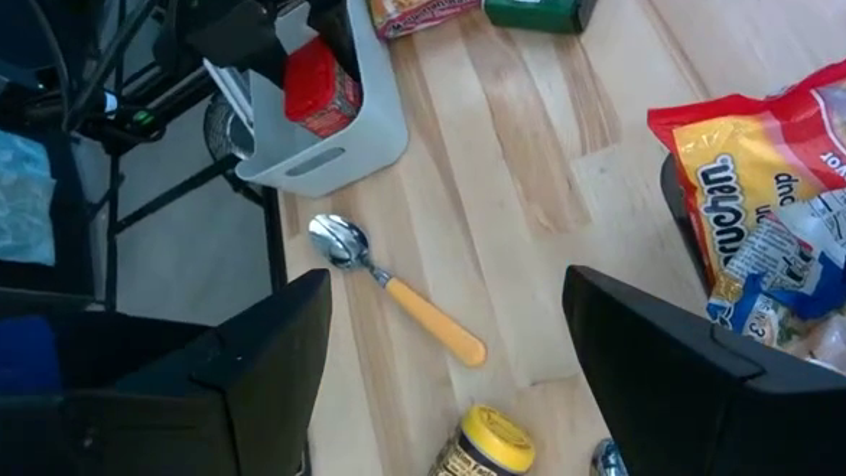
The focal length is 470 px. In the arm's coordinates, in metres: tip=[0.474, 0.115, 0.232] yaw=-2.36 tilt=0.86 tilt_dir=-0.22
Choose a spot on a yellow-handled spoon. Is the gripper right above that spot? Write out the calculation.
Yellow-handled spoon: pixel (403, 289)
Going straight down, the gripper lands at: (629, 345)
Gap right in the image ≈ -0.159 m
Gap up in the image ≈ 0.047 m
Image right, in the arm's axes = (cos(yaw), sin(yaw)) = (cos(-2.36), sin(-2.36)) = (-0.710, -0.704)
Image up, in the arm's axes = (-sin(yaw), cos(yaw)) = (0.704, -0.710)
Move = gap right * image right + gap up * image up = -0.159 * (-0.710, -0.704) + 0.047 * (0.704, -0.710) = (0.146, 0.079) m
New position = tip + move = (0.474, 0.115) + (0.146, 0.079) = (0.620, 0.194) m
Distance to move = sqrt(0.146^2 + 0.079^2) = 0.166 m
Lined up (within 0.02 m)? 0.166 >= 0.02, so no
